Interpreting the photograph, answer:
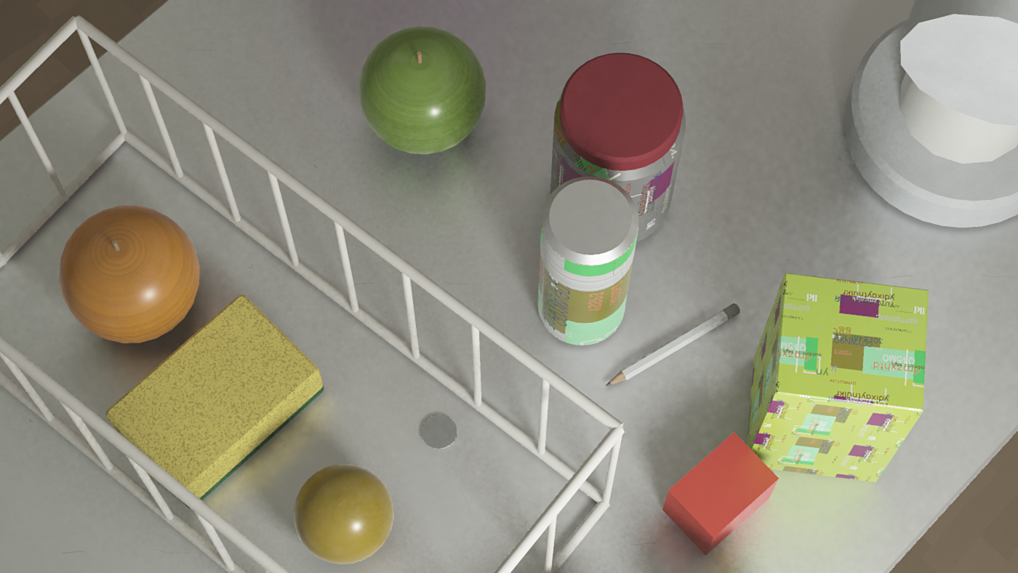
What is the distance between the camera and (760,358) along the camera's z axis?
1.08 meters

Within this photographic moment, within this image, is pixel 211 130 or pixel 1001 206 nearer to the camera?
pixel 211 130

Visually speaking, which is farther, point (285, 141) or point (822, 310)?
point (285, 141)

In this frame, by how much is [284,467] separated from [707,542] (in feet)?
0.82

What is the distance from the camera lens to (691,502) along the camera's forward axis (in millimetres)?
1048

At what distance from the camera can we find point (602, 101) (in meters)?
1.05

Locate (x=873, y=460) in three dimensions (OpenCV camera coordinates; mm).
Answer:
(207, 99, 1059)

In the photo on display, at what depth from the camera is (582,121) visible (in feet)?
3.44

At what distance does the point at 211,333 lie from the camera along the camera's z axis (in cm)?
109.4

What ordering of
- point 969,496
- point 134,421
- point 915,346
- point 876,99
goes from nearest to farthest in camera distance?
point 915,346 < point 134,421 < point 876,99 < point 969,496

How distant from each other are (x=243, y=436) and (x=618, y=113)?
283 mm

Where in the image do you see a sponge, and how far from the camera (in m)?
[217,398], 1.079 m

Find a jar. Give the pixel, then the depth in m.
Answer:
(622,131), 1.047 m

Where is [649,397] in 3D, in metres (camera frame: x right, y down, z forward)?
(0.084, 0.066, 1.116)

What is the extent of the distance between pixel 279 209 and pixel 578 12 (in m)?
0.27

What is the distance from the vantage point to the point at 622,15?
121.4cm

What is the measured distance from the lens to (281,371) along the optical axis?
1.08 meters

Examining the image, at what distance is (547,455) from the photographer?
1094 mm

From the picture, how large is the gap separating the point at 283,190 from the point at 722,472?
32.9cm
